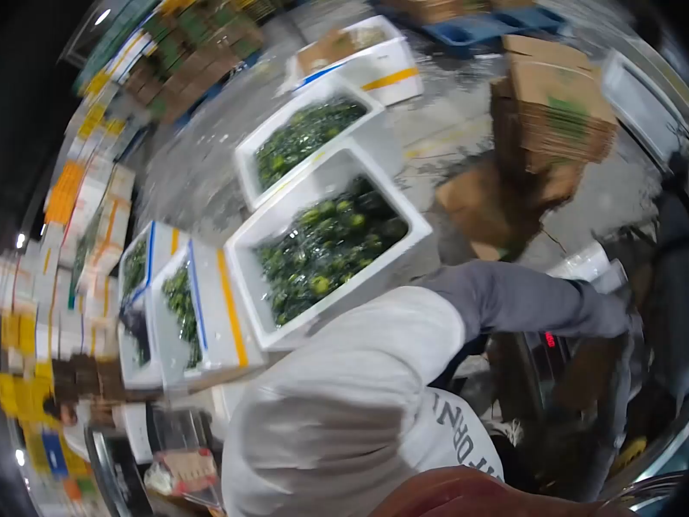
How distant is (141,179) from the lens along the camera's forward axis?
2135 mm

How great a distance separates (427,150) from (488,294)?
0.74 m

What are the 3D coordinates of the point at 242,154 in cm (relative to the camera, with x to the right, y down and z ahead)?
(-36.6, -38.0, 85.9)

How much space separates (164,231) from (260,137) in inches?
49.11

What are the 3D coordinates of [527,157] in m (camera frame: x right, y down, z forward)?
(0.455, -0.251, 0.505)

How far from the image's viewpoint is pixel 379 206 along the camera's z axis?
720mm

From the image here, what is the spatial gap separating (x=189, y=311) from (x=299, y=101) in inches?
37.70

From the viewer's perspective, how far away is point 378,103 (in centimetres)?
66.7

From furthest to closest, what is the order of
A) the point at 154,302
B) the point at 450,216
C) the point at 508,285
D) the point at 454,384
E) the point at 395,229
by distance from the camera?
the point at 154,302, the point at 450,216, the point at 395,229, the point at 454,384, the point at 508,285

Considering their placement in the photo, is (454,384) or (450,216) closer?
(454,384)

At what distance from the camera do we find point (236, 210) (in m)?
1.24

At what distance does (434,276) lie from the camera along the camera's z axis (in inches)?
10.40

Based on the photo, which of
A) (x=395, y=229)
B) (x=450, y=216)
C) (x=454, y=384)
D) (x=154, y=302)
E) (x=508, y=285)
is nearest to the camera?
(x=508, y=285)

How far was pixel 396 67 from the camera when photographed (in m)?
0.78

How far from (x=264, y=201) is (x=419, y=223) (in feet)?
1.46

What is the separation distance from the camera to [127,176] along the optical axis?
1.80 metres

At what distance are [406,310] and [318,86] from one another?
929mm

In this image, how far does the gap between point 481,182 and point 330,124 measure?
1.598 feet

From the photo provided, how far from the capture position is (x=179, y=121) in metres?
1.96

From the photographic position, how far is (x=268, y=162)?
0.83m

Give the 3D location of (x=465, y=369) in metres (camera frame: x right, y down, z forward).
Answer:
(0.360, 0.323, 0.678)

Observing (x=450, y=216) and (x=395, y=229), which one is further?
(x=450, y=216)
